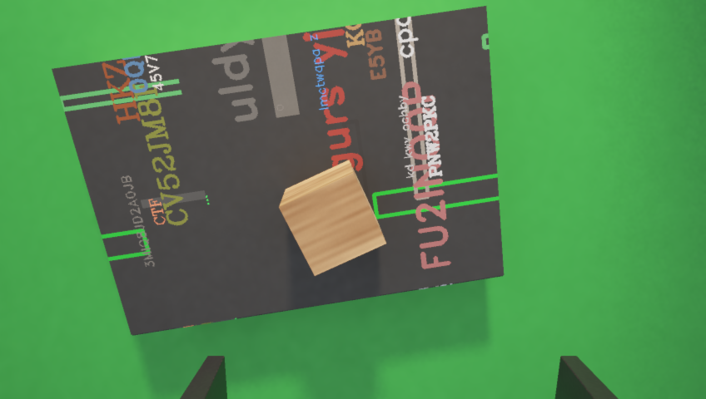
| spatial distance the book at (270, 129) to the cube at (331, 218) | 2 in |
| depth reading for the surface at (522, 19) | 9 in |
| Euclidean distance the surface at (522, 19) to the surface at (642, 335) | 8 in |
| camera depth of the surface at (378, 23) | 7 in |
